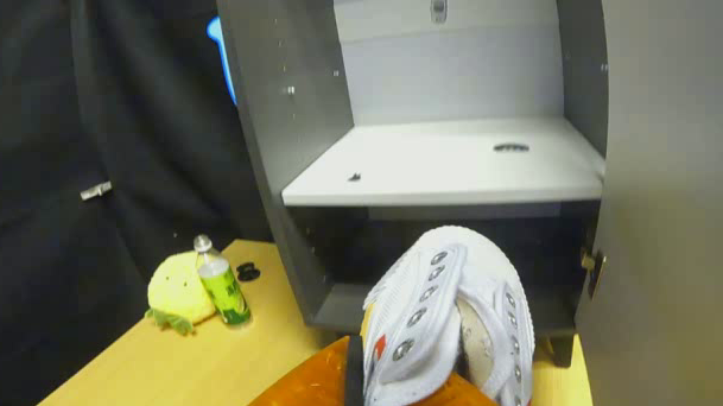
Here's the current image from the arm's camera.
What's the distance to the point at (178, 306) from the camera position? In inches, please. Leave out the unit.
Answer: 24.7
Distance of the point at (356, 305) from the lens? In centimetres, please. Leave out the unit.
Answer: 49.6
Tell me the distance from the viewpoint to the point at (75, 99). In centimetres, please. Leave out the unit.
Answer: 81.8
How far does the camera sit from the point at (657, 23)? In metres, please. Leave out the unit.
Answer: 0.161
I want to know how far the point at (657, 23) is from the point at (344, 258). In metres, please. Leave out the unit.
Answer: 0.524
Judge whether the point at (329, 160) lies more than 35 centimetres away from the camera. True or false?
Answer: True
